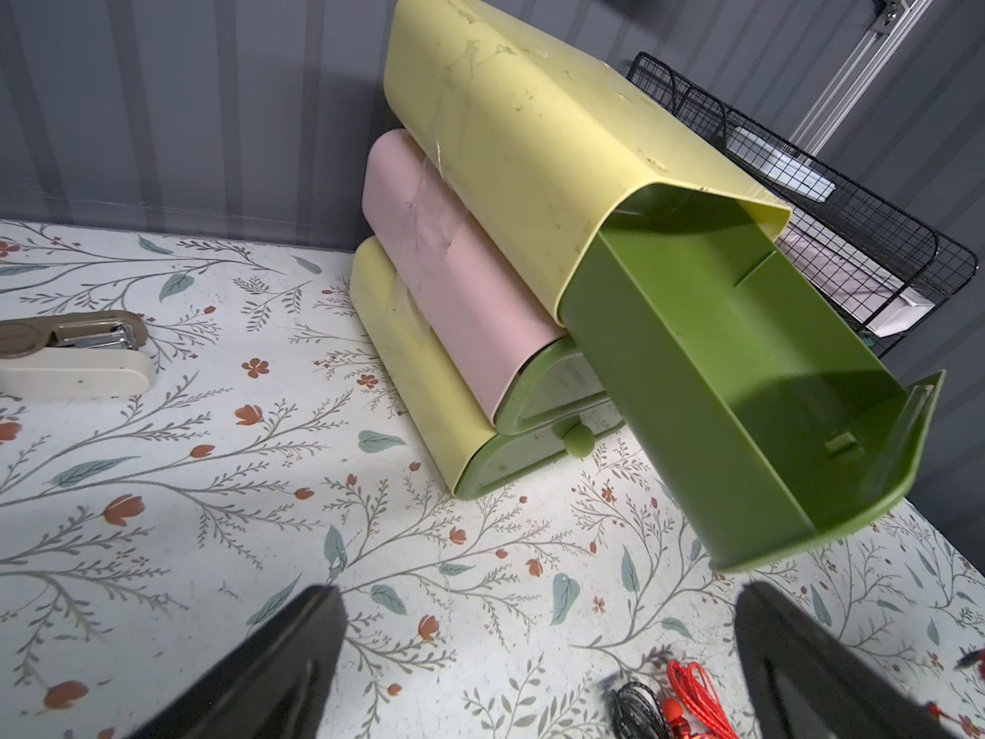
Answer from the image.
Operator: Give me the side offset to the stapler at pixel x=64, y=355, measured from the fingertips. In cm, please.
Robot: left: 25.4 cm
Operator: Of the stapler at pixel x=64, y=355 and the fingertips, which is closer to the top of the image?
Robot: the stapler at pixel x=64, y=355
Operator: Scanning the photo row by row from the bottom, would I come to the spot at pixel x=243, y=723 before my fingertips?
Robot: yes
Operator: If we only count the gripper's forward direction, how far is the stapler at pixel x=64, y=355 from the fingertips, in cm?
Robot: 14.1 cm
